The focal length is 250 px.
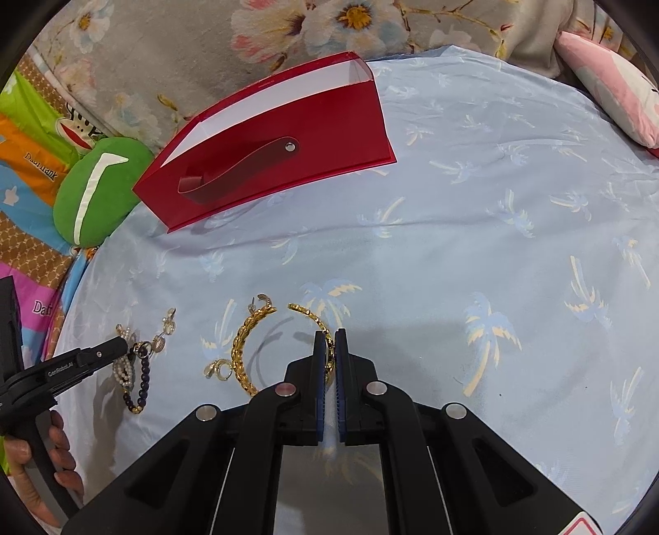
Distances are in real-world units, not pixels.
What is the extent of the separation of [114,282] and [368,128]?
0.434 m

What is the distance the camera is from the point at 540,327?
11.1 cm

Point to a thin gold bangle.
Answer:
(314, 317)

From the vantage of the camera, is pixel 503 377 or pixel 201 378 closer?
pixel 503 377

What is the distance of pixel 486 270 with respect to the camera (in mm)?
143

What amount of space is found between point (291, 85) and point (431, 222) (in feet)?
1.224

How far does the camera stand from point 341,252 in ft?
0.614

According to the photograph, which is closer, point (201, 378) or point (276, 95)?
point (201, 378)

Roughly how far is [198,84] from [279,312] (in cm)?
59.5

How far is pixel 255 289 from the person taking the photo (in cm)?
19.5

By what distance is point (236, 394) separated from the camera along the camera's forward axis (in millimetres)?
148

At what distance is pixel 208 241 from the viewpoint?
0.859 ft

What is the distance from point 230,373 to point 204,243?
164mm

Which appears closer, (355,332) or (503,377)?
(503,377)

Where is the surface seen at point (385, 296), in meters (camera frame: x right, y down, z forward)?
(0.034, 0.013, 0.157)

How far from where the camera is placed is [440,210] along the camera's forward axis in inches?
7.21

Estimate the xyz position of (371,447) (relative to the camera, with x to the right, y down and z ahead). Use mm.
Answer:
(20, 87, 108)

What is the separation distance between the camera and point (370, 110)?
0.195 metres
